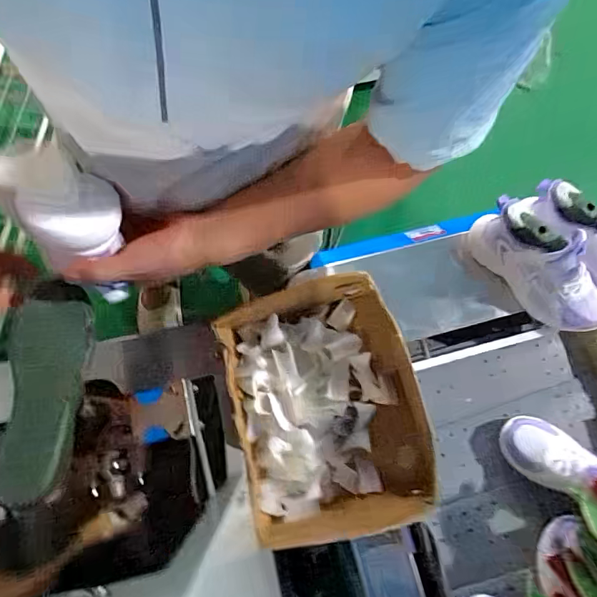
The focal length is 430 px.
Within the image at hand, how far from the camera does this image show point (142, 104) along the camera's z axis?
1.025ft

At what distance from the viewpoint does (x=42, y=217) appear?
37.3 cm

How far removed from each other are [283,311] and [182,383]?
0.749ft

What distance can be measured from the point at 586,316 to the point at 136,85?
2.226ft

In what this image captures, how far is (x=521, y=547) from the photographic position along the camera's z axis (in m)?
0.629

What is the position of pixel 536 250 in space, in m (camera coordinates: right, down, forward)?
(0.358, -0.072, 0.639)

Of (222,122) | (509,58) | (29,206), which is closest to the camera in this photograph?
(509,58)

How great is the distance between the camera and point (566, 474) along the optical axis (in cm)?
60.2

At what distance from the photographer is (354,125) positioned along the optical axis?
0.419 metres

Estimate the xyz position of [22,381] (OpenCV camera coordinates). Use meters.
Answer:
(-0.272, 0.082, 0.420)

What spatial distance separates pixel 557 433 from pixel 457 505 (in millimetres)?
199

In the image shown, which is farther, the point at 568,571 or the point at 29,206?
the point at 568,571

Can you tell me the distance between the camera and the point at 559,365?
2.474ft

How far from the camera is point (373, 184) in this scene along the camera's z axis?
413 mm

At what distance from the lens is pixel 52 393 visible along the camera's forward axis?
1.382ft

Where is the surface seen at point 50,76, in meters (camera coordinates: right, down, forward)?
(-0.168, -0.151, 0.289)

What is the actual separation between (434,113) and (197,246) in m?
0.242

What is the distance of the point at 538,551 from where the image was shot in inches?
24.43

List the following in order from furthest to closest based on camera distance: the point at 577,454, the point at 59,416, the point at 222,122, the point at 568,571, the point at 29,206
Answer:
1. the point at 577,454
2. the point at 568,571
3. the point at 59,416
4. the point at 29,206
5. the point at 222,122

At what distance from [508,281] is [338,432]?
363 mm

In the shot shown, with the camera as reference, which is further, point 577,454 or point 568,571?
point 577,454

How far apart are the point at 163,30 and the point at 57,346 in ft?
1.046

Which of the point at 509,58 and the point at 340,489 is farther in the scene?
the point at 340,489
